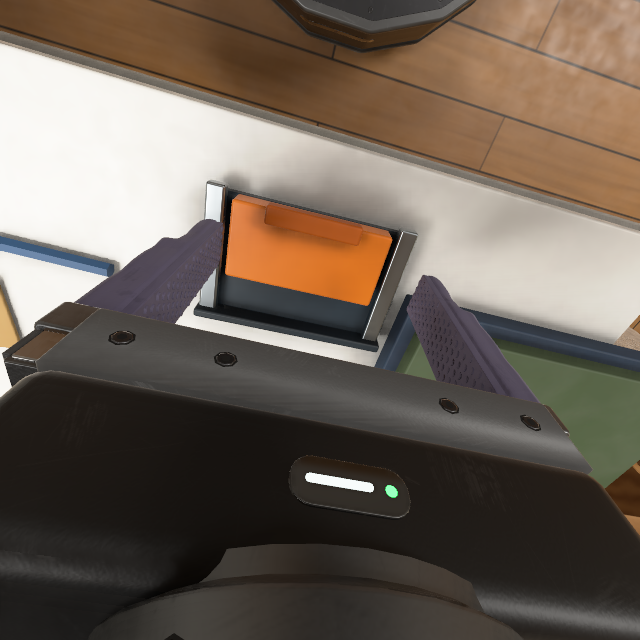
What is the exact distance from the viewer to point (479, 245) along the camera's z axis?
0.819 feet

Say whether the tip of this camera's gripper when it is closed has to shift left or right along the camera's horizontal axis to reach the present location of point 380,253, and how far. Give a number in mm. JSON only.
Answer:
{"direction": "right", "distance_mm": 39}

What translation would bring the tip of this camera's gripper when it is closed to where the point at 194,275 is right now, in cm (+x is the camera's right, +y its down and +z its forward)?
(-5.3, 1.0, -4.6)

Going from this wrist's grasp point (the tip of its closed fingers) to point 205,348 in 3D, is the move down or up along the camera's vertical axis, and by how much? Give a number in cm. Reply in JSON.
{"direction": "down", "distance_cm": 3.4}

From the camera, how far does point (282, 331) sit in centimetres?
26.1

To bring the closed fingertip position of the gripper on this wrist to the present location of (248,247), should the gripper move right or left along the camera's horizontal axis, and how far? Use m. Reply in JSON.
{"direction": "left", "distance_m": 0.047}

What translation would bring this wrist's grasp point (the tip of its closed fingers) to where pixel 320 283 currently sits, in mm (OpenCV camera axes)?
(0, 3, 45)

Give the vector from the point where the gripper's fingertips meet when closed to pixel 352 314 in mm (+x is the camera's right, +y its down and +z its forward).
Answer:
(26, 24, 87)

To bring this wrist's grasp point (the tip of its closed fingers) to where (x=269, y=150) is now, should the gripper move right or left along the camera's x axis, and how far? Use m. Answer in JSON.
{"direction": "left", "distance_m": 0.034}

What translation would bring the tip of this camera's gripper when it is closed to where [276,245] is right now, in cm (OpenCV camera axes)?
(-2.9, -2.0, 3.1)

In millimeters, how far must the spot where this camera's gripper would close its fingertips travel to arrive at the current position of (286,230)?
45

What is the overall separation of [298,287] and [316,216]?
5.3 cm

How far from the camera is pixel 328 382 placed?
0.071 metres

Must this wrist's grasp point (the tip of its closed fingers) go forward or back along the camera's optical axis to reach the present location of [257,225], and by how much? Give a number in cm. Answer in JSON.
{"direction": "forward", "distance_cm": 2.5}

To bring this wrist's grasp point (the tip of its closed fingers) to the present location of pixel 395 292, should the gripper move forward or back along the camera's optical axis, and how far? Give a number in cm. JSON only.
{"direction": "forward", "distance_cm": 6.7}

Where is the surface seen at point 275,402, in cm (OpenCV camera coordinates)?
(-0.8, 1.6, 6.2)

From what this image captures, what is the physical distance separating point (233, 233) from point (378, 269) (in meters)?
0.098

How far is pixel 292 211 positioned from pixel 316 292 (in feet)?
0.197

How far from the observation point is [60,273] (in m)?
0.265

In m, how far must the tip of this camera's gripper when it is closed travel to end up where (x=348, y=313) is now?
0.093
